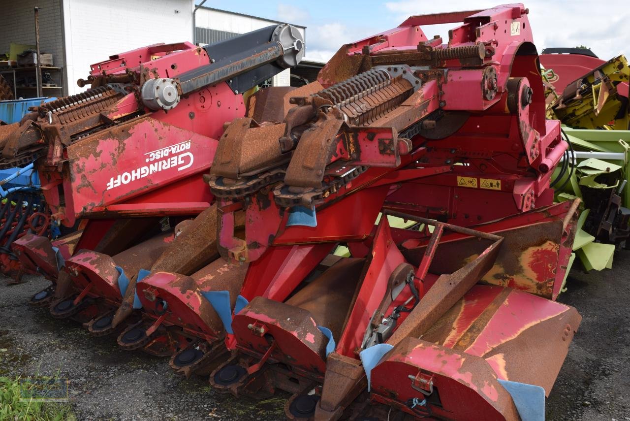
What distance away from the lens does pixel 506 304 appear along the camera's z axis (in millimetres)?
2900

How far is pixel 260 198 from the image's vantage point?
2.59m

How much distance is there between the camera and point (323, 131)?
2.39m

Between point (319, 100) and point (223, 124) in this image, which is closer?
point (319, 100)

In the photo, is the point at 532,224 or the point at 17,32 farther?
the point at 17,32

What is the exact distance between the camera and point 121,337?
135 inches

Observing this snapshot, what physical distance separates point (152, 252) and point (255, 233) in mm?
1650

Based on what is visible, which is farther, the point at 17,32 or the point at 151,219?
the point at 17,32

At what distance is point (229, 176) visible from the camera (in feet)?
8.17

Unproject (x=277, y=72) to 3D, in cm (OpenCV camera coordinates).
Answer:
(-33, -122, 478)

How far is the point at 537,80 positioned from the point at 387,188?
4.27 feet

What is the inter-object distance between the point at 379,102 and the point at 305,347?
129 centimetres

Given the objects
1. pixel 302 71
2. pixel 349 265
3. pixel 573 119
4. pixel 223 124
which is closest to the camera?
pixel 349 265

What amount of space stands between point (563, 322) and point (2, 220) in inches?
192

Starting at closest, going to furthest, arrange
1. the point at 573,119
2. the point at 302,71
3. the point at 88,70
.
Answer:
1. the point at 573,119
2. the point at 88,70
3. the point at 302,71

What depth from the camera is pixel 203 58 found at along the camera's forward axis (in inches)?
171

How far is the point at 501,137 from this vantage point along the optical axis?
3.56m

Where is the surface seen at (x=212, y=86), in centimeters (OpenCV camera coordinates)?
(-81, -98, 431)

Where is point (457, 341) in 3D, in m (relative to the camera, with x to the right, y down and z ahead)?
(0.69, 0.63, 2.63)

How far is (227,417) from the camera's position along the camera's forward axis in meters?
2.85

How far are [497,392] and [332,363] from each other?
727 millimetres

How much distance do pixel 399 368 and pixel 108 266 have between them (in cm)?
224

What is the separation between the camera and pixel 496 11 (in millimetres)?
3248
